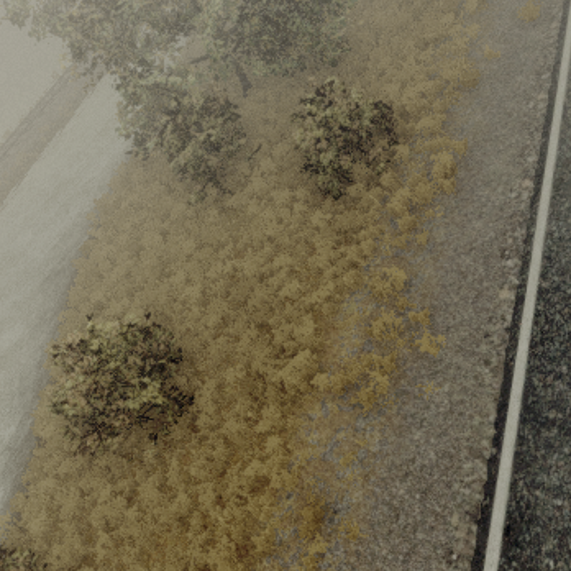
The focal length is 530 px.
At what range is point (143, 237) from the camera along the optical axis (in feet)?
61.2

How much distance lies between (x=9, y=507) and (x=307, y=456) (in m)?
8.87

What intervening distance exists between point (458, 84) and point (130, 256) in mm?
11426

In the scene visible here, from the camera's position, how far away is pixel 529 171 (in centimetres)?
1246

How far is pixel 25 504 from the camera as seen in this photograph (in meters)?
12.7

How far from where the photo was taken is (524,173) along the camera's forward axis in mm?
12482

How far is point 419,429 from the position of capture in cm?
979

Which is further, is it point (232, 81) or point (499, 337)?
point (232, 81)

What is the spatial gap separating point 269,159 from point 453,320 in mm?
8694

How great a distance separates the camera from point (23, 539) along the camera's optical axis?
39.6ft

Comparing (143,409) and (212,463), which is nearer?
(212,463)

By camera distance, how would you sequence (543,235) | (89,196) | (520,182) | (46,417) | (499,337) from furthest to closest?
(89,196) > (46,417) > (520,182) > (543,235) > (499,337)

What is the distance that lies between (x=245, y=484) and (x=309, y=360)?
2932 millimetres

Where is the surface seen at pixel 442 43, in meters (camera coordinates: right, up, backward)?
(4.54, 7.25, -16.72)

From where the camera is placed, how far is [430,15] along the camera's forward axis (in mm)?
17774

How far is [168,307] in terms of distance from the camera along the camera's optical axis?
48.7 feet

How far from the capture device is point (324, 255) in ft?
44.5

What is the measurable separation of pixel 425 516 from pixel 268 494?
290 centimetres

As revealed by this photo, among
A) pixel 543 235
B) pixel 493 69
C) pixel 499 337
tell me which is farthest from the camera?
pixel 493 69

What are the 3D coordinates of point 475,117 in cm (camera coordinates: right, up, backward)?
(472, 431, -1442)

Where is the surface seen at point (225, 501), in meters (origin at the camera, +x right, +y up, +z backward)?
(-1.28, -4.43, -10.66)

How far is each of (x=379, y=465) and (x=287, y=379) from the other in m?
2.64

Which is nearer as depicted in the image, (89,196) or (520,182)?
(520,182)
